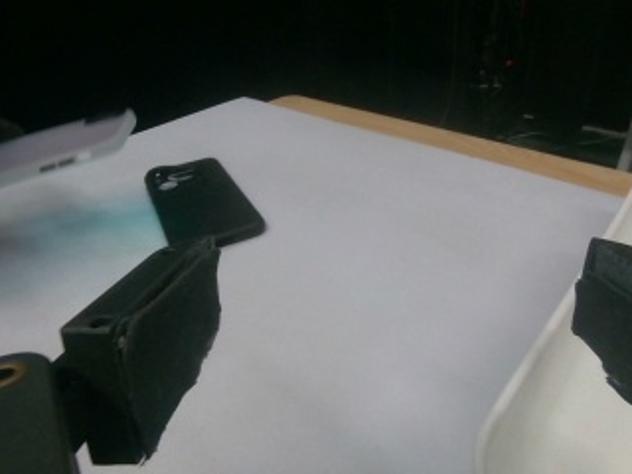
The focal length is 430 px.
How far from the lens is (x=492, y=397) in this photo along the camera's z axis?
21.4 cm

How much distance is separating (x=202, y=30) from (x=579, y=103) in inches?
51.78

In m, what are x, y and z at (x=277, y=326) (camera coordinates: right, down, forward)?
(-0.023, 0.057, 0.274)

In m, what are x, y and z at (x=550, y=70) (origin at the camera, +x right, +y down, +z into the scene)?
(0.933, -0.666, 1.626)

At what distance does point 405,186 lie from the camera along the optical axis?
406 mm

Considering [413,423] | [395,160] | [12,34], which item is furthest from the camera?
[12,34]

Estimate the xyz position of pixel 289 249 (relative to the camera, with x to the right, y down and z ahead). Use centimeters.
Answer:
(-2.0, 1.0, 34.1)

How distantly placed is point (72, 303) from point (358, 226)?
21.8cm

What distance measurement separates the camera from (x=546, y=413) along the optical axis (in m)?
0.193

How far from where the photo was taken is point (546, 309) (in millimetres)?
259

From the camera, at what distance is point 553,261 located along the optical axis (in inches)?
11.58

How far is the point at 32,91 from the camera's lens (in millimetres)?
997

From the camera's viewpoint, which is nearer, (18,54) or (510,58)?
(18,54)

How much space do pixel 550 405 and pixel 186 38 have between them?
4.313 ft

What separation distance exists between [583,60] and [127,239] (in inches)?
64.39

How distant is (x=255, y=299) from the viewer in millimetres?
299

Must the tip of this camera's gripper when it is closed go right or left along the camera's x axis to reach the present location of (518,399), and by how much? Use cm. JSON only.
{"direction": "right", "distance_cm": 4.0}

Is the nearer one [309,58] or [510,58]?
[309,58]

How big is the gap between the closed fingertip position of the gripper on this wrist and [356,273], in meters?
0.199

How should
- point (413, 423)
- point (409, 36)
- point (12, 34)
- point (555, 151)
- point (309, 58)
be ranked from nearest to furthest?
1. point (413, 423)
2. point (12, 34)
3. point (409, 36)
4. point (309, 58)
5. point (555, 151)

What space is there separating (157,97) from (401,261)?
1125mm

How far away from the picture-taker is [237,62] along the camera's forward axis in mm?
1391

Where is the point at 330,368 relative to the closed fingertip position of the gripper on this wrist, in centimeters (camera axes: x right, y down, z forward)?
(-1.0, 6.8, 13.1)

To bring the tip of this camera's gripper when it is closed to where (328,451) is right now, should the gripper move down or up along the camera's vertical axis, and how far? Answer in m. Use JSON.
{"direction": "down", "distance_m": 0.096}

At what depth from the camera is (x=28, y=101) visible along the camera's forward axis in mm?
997

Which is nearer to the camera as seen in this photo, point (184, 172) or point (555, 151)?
point (184, 172)

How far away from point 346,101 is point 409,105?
0.257 m
